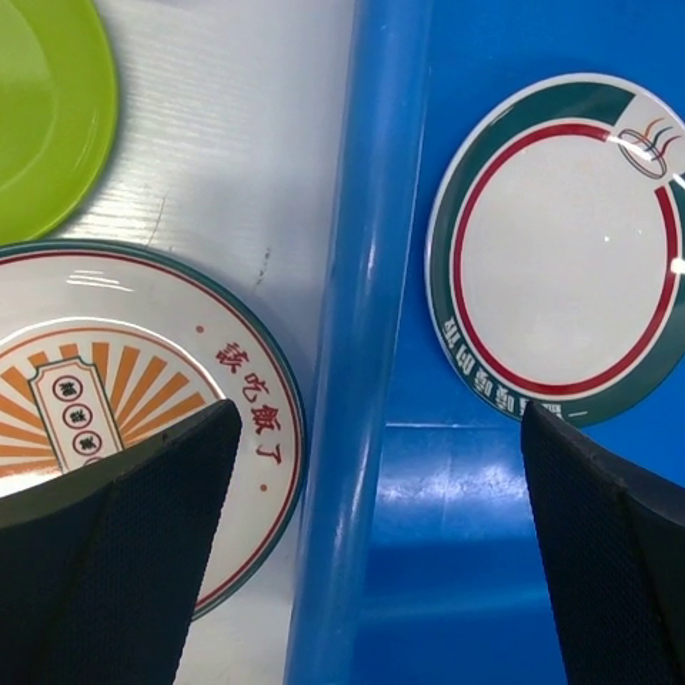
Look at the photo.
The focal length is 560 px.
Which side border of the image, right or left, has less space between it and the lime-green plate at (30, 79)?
Left.

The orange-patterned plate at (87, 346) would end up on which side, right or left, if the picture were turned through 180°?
Right.

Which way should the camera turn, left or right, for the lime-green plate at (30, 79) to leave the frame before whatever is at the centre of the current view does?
Right.

